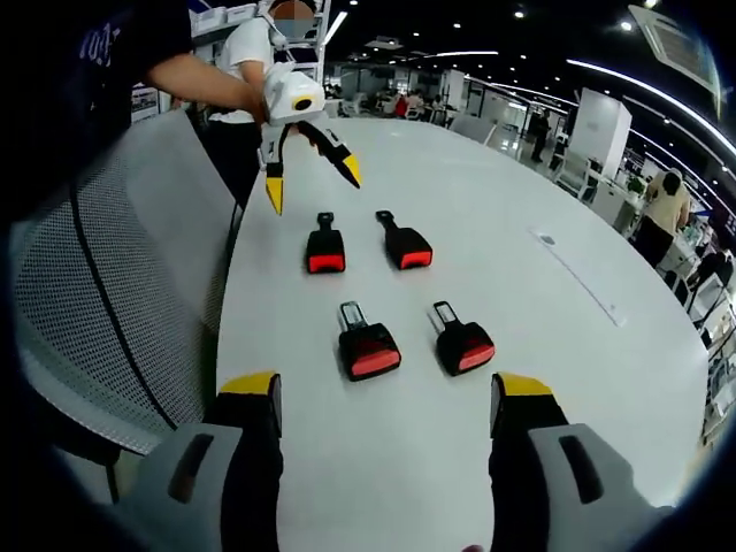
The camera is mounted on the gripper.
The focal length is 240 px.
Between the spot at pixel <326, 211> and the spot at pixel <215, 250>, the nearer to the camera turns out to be the spot at pixel <215, 250>.
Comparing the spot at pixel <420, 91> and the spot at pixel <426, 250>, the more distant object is the spot at pixel <420, 91>.
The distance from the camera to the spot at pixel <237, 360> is 8.3 in.
